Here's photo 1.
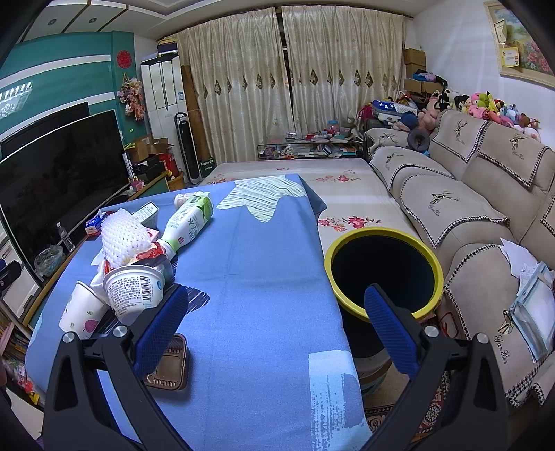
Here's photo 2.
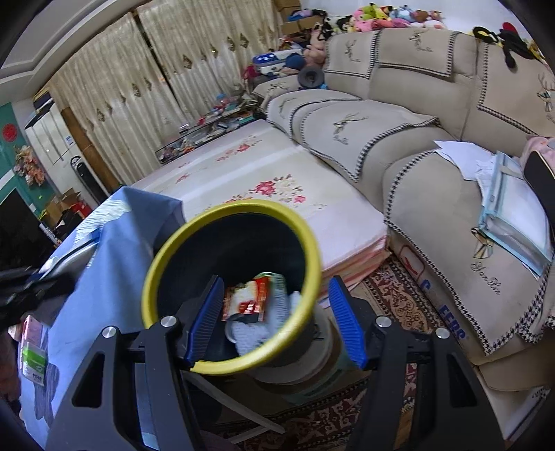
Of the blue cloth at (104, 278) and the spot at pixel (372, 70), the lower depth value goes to the blue cloth at (104, 278).
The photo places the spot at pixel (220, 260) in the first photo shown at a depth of 341 mm.
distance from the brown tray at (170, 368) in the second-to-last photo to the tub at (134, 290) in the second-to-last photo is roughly 102 mm
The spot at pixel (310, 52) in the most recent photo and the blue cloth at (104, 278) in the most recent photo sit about 2332 mm from each other.
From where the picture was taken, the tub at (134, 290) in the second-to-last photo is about 205 mm away.
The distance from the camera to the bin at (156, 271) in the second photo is 269 mm.
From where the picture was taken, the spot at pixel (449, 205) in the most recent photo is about 440 mm away.
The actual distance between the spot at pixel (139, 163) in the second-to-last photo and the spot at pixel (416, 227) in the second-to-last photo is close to 2497 mm.
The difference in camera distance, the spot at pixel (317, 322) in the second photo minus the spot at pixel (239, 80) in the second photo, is -1769 mm.
